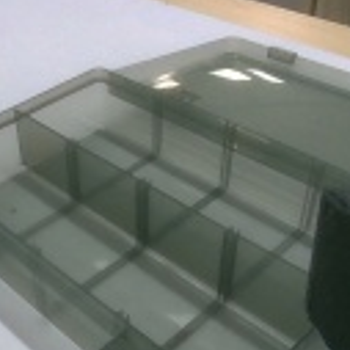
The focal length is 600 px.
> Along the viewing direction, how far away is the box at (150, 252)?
28.7 centimetres
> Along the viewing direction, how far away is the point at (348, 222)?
9.5 centimetres
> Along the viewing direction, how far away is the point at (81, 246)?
29.1 centimetres
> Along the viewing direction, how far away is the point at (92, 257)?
28.5 centimetres
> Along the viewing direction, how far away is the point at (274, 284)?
24.0 centimetres
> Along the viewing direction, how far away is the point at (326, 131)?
38.0 centimetres
